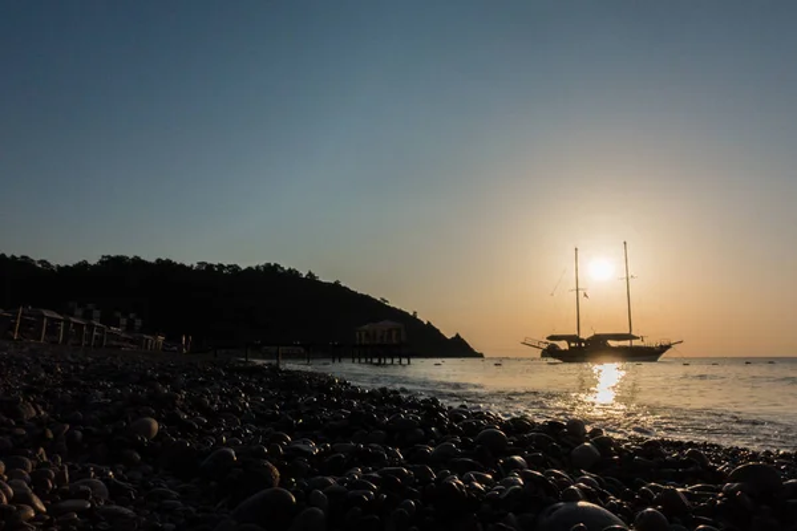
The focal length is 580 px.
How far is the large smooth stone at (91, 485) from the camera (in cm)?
435.5
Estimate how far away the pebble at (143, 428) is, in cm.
639.5
